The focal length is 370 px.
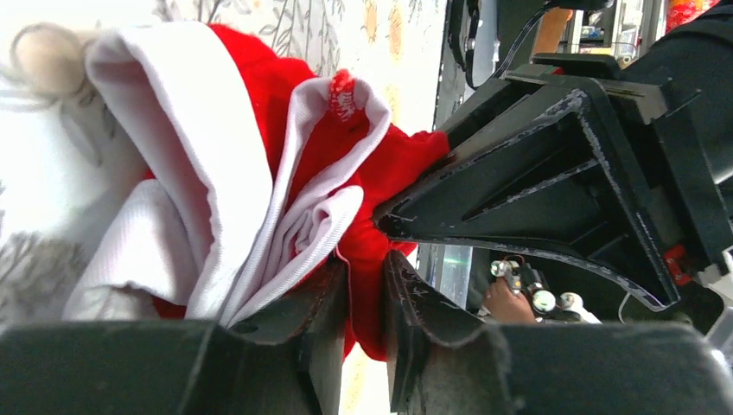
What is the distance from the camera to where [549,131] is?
0.405 feet

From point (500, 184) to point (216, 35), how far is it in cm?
10.2

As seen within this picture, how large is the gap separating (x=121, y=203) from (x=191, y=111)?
0.021 meters

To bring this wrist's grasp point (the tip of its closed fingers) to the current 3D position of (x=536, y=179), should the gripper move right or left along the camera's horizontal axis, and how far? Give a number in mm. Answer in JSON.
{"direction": "right", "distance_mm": 61}

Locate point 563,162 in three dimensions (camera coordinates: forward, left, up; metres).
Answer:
(0.126, -0.066, 0.016)

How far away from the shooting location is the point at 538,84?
134mm

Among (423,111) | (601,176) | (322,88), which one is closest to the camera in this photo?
(322,88)

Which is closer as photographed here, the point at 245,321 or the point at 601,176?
the point at 245,321

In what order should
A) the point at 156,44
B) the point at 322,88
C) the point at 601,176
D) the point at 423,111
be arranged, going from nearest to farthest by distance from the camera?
the point at 156,44, the point at 322,88, the point at 601,176, the point at 423,111

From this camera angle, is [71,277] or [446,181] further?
[446,181]

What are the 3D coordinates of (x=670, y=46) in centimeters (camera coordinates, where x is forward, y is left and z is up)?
(13.8, -11.3, 6.2)

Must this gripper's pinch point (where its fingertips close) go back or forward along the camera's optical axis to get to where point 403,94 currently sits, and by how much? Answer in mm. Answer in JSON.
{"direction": "forward", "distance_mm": 74}

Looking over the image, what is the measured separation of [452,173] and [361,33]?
74mm

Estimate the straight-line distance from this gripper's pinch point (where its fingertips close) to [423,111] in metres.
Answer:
0.161

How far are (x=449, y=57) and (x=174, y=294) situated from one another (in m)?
0.313

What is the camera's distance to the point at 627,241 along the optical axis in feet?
0.443

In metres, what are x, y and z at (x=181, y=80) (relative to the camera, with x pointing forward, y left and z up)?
(0.065, 0.033, 0.023)

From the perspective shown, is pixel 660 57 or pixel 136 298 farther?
pixel 660 57

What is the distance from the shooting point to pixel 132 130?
64 millimetres

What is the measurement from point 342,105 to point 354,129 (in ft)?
0.033

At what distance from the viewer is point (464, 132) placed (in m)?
0.154

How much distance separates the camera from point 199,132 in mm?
68

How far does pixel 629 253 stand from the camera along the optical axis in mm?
138

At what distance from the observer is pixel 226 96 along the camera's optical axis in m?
0.076

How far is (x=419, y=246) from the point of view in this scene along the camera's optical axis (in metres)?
0.314

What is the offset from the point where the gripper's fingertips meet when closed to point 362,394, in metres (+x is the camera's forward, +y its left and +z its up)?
(0.068, 0.001, -0.089)
